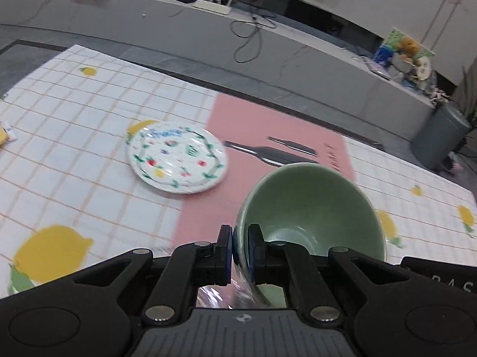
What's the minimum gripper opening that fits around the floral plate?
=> About 15.2 cm
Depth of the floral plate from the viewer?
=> About 40.9 cm
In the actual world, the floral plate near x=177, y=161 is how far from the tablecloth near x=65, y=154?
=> About 17.3 cm
